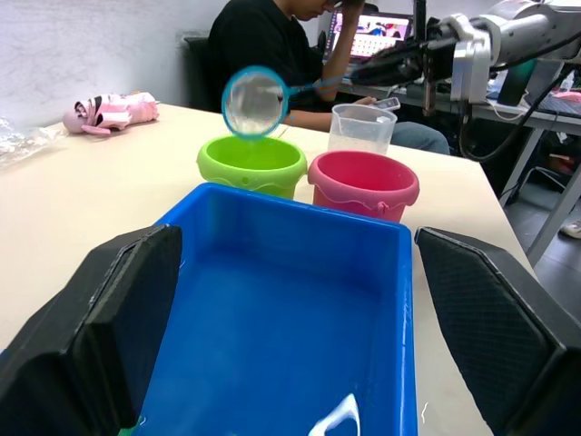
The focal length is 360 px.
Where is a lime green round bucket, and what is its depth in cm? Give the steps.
Location: (279, 172)
Opposite edges: (199, 150), (304, 173)
Apparent size = √((304 - 199)² + (173 - 150)²) = 107 px
Physical size ≈ 11.9 cm
Distance from the camera = focal length × physical size / apparent size = 360 × 11.9 / 107 = 40.0 cm
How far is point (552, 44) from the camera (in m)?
0.352
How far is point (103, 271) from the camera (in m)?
0.067
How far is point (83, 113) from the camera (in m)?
0.632
